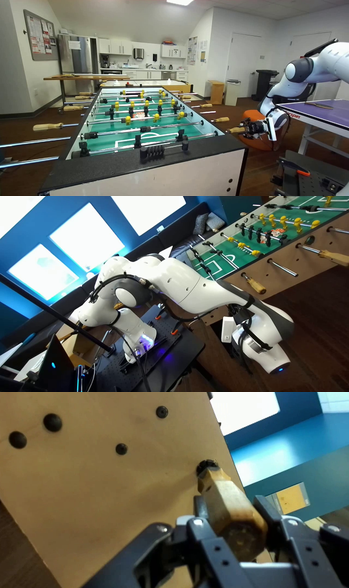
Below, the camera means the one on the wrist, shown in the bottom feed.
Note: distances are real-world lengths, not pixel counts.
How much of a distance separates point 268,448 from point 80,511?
300.8 centimetres

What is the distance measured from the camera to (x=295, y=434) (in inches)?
117.81

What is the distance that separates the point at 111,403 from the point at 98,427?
0.107 ft

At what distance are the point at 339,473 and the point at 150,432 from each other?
231.4 cm

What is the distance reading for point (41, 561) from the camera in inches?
44.28

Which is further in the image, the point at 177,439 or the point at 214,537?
the point at 177,439

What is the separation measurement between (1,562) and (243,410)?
3506mm

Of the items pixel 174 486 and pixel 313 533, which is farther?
pixel 174 486

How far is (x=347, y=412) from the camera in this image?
2.79 m

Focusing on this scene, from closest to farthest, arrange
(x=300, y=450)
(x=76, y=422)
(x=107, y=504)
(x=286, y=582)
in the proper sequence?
(x=286, y=582) → (x=76, y=422) → (x=107, y=504) → (x=300, y=450)

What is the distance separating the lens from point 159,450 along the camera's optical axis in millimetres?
297

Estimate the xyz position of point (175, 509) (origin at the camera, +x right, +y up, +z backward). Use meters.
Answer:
(0.001, -0.026, -0.321)

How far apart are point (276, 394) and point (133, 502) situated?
378.3cm

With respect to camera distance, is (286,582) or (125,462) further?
(125,462)

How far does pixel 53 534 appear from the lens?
0.34 metres

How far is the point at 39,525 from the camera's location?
0.34 meters

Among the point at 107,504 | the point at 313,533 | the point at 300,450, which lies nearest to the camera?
the point at 313,533

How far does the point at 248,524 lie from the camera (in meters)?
0.13

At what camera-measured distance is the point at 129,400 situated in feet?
0.92

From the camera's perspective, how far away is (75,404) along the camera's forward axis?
11.22 inches

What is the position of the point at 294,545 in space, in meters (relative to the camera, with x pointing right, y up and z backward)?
(0.050, -0.023, -0.097)

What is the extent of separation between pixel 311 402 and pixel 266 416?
2.135 feet

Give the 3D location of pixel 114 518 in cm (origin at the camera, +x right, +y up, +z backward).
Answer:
(-8.0, -3.8, -32.9)
